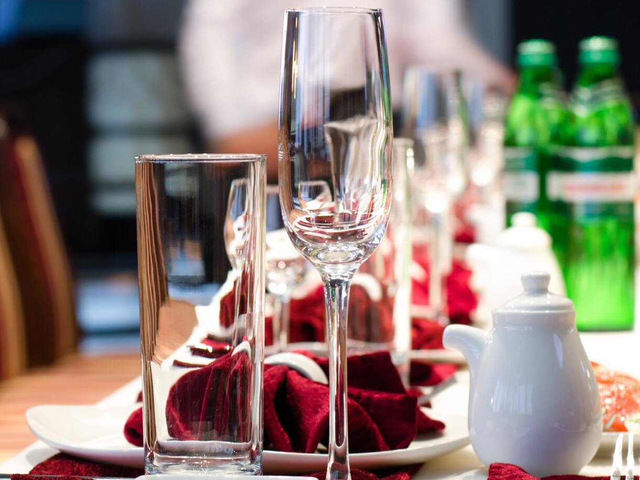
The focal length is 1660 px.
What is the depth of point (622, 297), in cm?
131.9
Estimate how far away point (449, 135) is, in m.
1.476
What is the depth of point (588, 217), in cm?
127.2
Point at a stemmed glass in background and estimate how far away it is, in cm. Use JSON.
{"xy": [436, 166], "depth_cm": 143.4}
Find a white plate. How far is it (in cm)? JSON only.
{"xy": [116, 449], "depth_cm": 86.2}
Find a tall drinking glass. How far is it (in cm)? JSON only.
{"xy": [203, 309], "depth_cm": 82.4}
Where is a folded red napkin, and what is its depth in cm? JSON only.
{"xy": [296, 406], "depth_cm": 87.4}
